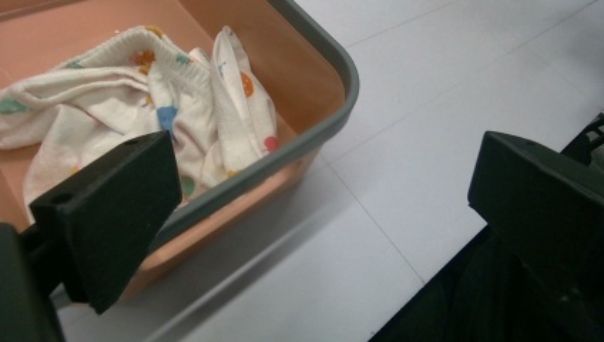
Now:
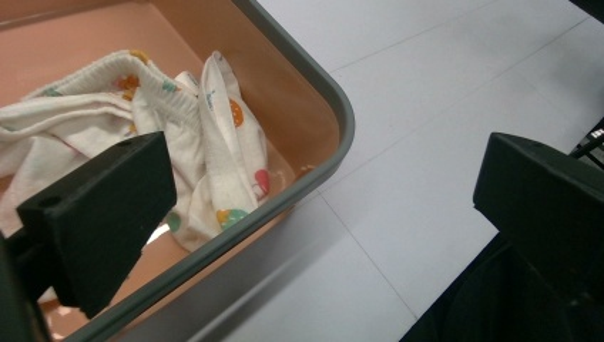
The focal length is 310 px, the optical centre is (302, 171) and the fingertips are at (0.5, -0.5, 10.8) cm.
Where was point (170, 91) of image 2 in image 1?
[183, 63]
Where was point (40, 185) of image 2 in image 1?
[65, 151]
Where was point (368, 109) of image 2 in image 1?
[376, 84]
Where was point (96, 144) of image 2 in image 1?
[115, 114]
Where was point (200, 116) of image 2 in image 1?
[212, 86]
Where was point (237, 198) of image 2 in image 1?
[247, 161]
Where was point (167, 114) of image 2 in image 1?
[181, 85]
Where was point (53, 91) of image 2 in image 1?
[76, 64]
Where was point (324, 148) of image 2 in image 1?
[328, 111]
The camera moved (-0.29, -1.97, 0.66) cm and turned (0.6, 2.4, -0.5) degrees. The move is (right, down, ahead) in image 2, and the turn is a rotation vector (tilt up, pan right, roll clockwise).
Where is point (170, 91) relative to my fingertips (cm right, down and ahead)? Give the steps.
Same point in image 1: (183, 63)
Lens distortion: small
Corrected for the turn = (183, 63) rotated by (-0.6, -2.4, 0.5) degrees = (169, 64)
Disparity in y = 64 - 91 = -27 px
Pixels from centre = 64 - 171 = -107 px
Depth = (focal length * move down - pixels from centre * move ahead) / disparity = (310 * (-1.97) - (-107) * 0.66) / (-27) = (-610.7 - (-70.62)) / (-27) = -540.08 / (-27) = 20.0 cm
Right of the camera = (x - centre x) * depth / focal length = (170 - 302) * 20.0 / 310 = -8.5 cm
Down from the camera = (y - centre y) * depth / focal length = (91 - 171) * 20.0 / 310 = -5.2 cm
From the fingertips = (right, down, depth) - fingertips = (-8.5, -5.2, 20.0) - (0.5, -0.5, 10.8) = (-9.0, -4.7, 9.2) cm
Between the fingers? no
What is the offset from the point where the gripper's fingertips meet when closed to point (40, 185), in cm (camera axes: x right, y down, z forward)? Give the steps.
Same point in image 1: (65, 151)
Lens distortion: small
Corrected for the turn = (65, 151) rotated by (-0.6, -2.4, 0.5) degrees = (44, 151)
Disparity in y = 151 - 185 = -34 px
Pixels from centre = 151 - 171 = -20 px
Depth = (focal length * move down - pixels from centre * move ahead) / disparity = (310 * (-1.97) - (-20) * 0.66) / (-34) = (-610.7 - (-13.2)) / (-34) = -597.5 / (-34) = 17.6 cm
Right of the camera = (x - centre x) * depth / focal length = (40 - 302) * 17.6 / 310 = -14.9 cm
Down from the camera = (y - centre y) * depth / focal length = (185 - 171) * 17.6 / 310 = 0.8 cm
From the fingertips = (right, down, depth) - fingertips = (-14.9, 0.8, 17.6) - (0.5, -0.5, 10.8) = (-15.4, 1.3, 6.8) cm
Between the fingers? no
